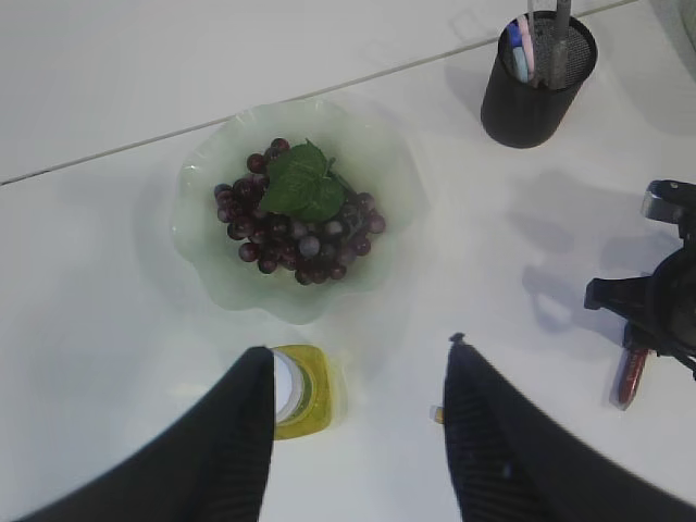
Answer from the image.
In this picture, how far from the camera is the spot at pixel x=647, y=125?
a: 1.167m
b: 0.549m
b
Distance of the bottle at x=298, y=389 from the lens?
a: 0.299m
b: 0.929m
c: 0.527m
a
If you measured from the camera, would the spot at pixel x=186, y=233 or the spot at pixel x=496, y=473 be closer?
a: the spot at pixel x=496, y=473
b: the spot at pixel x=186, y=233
a
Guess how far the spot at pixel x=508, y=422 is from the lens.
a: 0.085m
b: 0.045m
a
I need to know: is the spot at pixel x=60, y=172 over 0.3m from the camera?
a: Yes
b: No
a
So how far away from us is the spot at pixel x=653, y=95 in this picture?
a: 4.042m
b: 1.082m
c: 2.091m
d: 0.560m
d
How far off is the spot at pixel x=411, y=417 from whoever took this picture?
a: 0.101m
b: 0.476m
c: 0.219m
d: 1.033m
b
